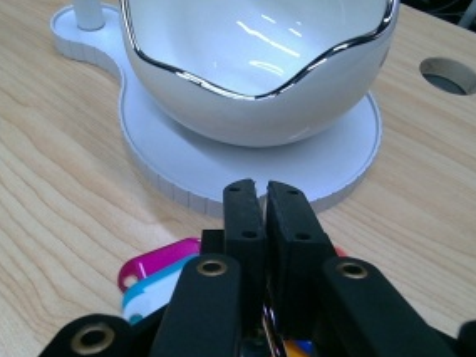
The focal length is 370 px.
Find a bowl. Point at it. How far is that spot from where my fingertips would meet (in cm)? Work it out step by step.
Where the fingertips would meet: pixel (259, 220), depth ≈ 11.2 cm
Bowl: pixel (253, 67), depth ≈ 22.9 cm
Ahead = object depth - fingertip depth = 22.9 - 11.2 = 11.7 cm
Right of the fingertips ≈ 0.6 cm
Down from the fingertips ≈ -8.9 cm
Straight-line distance = √(ahead² + right² + down²) = √(11.7² + 0.6² + (-8.9)²) = 14.7 cm
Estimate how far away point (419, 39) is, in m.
0.323
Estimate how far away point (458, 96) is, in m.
0.280
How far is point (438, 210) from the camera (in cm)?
21.5
